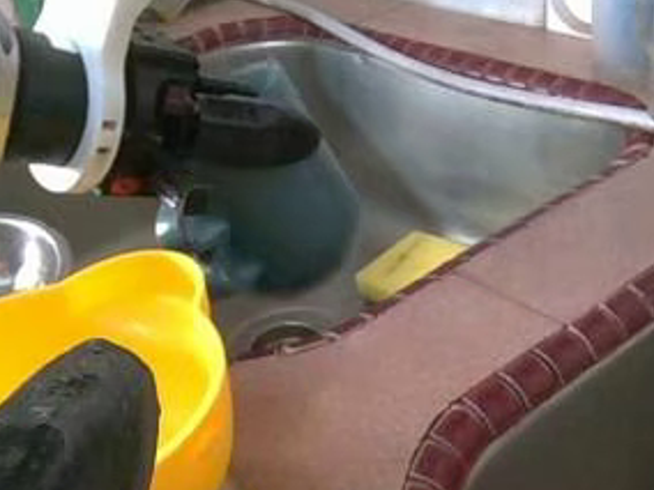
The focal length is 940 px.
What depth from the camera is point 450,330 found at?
370 mm

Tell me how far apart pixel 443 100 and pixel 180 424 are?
0.416 meters

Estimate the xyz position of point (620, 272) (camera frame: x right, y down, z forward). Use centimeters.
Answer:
(12.4, 1.2, 39.0)

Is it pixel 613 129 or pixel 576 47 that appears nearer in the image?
pixel 613 129

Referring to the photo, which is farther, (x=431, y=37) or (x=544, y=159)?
(x=431, y=37)

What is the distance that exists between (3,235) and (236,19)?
0.406 m

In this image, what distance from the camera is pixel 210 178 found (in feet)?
1.254

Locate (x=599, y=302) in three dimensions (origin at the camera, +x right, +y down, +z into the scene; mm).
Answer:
(111, 24, 372)

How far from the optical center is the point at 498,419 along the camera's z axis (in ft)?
1.073

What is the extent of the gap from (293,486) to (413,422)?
0.050 meters

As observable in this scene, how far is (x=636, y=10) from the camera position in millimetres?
526

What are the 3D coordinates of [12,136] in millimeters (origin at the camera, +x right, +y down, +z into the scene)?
(-107, -36, 324)

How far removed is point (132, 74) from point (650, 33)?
0.274 metres

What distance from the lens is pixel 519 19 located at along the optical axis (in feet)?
2.253

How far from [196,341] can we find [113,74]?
105mm

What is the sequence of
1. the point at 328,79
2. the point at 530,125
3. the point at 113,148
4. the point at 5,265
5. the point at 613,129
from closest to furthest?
the point at 113,148 < the point at 5,265 < the point at 613,129 < the point at 530,125 < the point at 328,79

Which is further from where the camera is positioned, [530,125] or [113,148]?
[530,125]

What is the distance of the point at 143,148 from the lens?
35.6 cm

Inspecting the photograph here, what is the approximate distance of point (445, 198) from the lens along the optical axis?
0.691 m

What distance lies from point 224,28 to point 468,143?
249mm

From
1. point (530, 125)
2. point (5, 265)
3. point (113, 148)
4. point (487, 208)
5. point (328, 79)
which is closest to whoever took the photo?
point (113, 148)

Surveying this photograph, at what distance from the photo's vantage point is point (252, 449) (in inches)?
12.68

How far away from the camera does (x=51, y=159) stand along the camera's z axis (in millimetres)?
339
